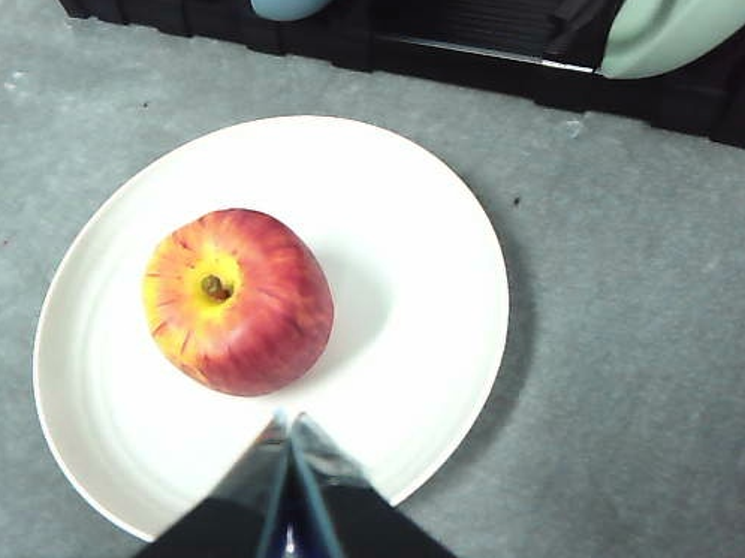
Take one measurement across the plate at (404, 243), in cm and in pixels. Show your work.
Physical span ≈ 19.9 cm
Edges: (35, 354), (505, 285)
Span in the image = sqrt((505 - 35)^2 + (354 - 285)^2) = 475 px
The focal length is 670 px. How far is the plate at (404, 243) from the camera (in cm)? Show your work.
Depth = focal length * physical span / span in the image = 670 * 19.9 / 475 = 28.1 cm
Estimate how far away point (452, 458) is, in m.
0.256
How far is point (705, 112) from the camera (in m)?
0.283
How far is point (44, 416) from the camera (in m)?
0.281
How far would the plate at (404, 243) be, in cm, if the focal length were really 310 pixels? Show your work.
Depth = focal length * physical span / span in the image = 310 * 19.9 / 475 = 13.0 cm
